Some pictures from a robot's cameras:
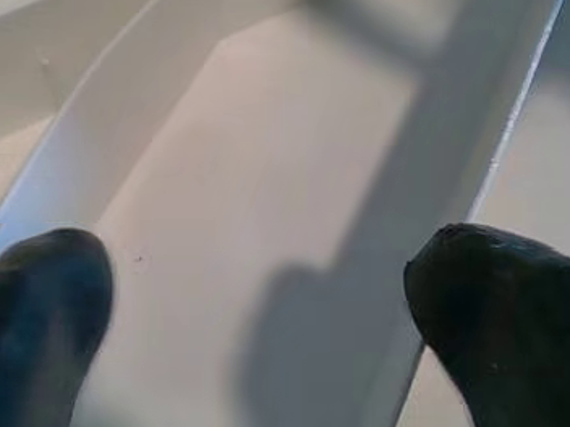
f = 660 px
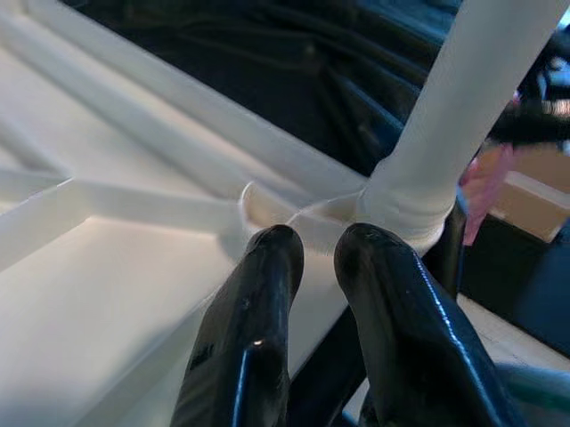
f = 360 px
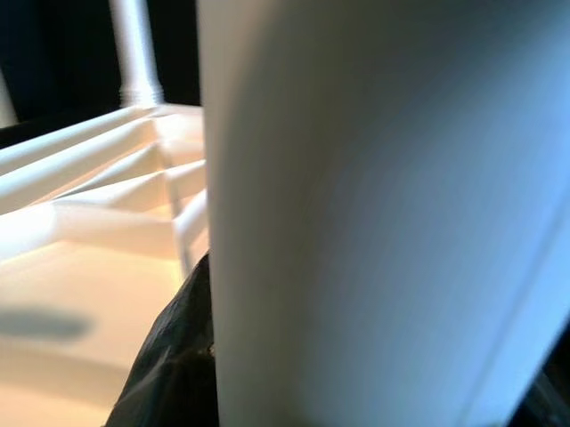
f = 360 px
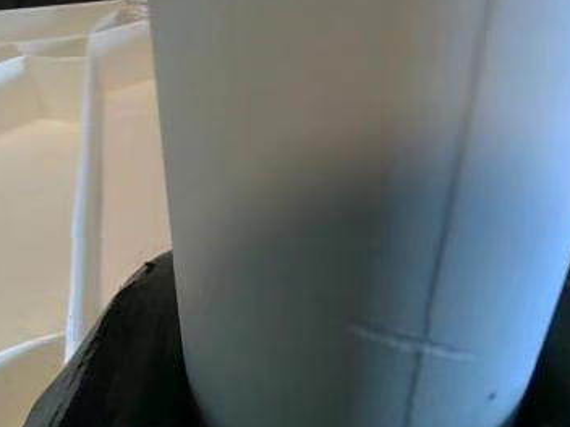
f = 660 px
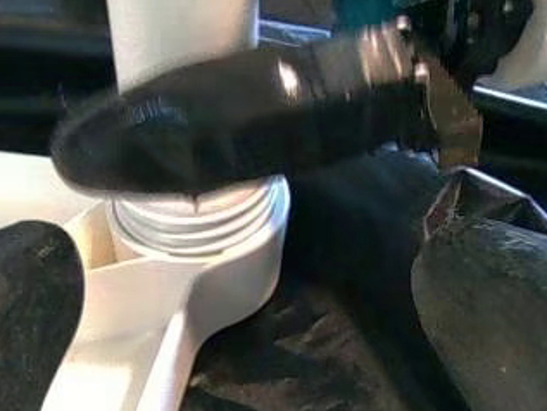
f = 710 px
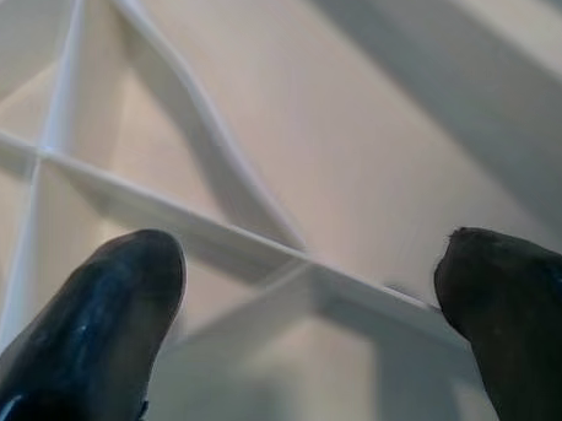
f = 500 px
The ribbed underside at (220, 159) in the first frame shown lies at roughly 17.7 cm from the camera.
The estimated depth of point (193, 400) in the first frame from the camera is 13.7 cm.
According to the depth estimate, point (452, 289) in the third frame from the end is 5.2 cm from the camera.
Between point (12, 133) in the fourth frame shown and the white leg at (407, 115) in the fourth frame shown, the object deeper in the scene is point (12, 133) in the fourth frame shown.
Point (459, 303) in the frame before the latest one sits 9.2 cm from the camera.
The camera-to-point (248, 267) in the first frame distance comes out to 15.7 cm.
